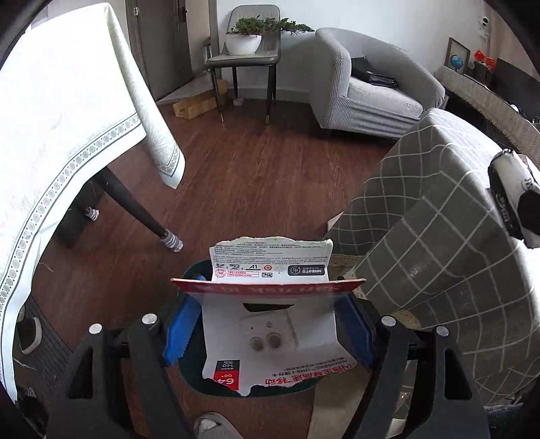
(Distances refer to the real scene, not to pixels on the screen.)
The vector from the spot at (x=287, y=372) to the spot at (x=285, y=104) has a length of 1634 mm.
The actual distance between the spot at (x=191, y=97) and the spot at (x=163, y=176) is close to 1297 mm.
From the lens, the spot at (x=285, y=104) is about 1385 mm away.
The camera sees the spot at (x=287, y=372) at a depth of 86 mm.
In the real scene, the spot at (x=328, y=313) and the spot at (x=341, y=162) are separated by 967 mm, point to point.
